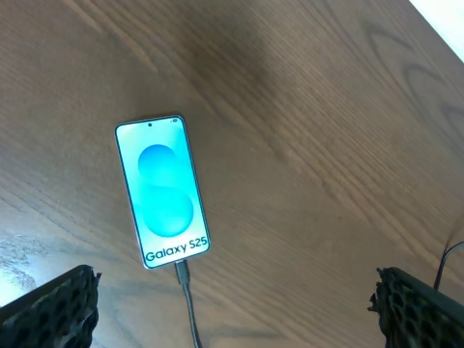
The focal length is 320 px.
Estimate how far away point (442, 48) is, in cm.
52.4
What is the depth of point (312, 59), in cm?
41.0
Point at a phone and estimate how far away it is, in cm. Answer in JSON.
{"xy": [151, 139], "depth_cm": 31.1}
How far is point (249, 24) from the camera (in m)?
0.373
